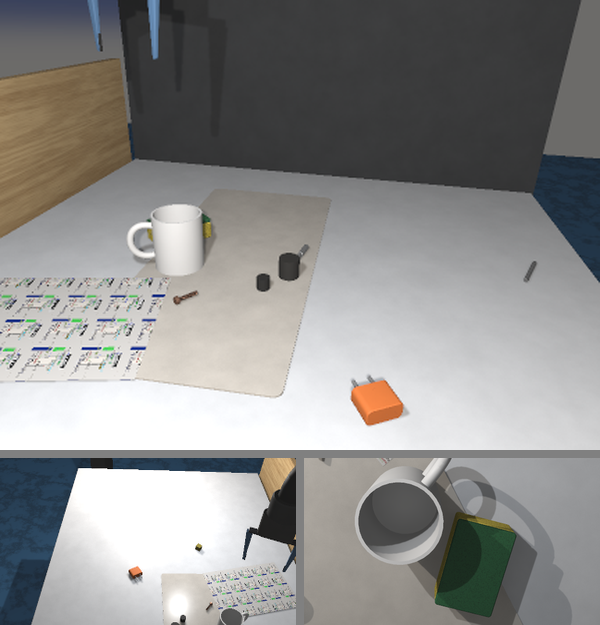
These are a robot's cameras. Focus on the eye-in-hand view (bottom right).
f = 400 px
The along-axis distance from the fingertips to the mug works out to 299 mm.
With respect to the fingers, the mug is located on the left.
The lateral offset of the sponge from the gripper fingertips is 37 mm right.
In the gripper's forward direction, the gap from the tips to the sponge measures 268 mm.
